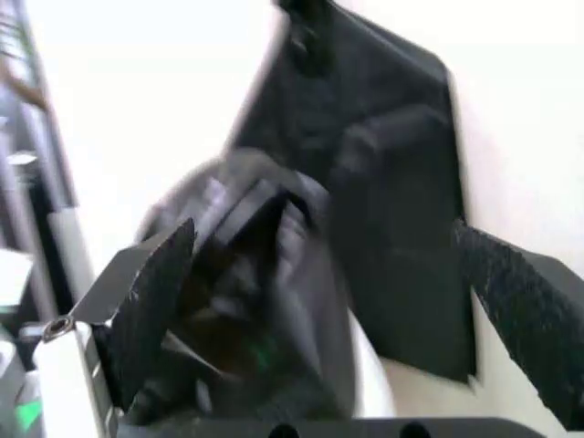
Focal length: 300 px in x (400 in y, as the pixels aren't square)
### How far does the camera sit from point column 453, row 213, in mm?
308 mm

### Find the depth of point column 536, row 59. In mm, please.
296 mm

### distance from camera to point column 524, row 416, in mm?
349 mm

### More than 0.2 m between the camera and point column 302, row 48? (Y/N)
Y

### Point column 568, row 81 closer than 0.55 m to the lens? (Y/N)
Y

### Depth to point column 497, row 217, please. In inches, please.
13 in

